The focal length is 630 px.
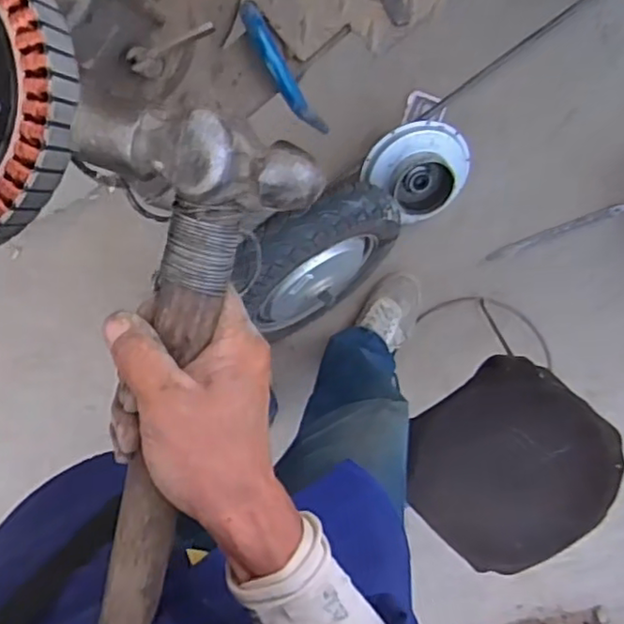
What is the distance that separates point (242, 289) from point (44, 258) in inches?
26.96

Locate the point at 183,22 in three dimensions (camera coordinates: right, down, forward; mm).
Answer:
(-108, -248, 544)

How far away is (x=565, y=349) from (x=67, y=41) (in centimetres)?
144.3

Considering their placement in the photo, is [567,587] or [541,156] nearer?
[541,156]

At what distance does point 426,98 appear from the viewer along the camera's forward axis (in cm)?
127.7

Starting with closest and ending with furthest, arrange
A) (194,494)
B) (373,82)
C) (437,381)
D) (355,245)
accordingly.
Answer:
1. (194,494)
2. (355,245)
3. (373,82)
4. (437,381)

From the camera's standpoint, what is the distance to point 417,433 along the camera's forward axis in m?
1.016

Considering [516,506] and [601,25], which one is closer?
[516,506]

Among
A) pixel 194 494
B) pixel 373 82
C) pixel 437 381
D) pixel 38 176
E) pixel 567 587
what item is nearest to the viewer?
pixel 194 494

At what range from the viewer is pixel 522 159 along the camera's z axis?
1.293 metres

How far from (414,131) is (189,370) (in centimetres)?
96.8

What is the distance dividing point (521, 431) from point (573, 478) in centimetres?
11.6

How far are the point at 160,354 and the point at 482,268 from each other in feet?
3.781

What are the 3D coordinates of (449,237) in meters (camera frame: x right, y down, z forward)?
(0.304, -0.163, 1.361)

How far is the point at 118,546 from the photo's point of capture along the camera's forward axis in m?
0.386

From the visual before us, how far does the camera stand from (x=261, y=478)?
1.135 ft

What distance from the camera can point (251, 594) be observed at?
35.8 centimetres

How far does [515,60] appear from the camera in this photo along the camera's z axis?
1.188m

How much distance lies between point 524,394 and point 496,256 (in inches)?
18.85

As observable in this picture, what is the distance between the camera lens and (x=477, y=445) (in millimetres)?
1006

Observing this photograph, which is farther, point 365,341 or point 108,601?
point 365,341

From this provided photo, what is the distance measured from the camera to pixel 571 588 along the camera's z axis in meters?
1.715

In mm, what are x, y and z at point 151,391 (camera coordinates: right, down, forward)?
(-78, 39, 326)
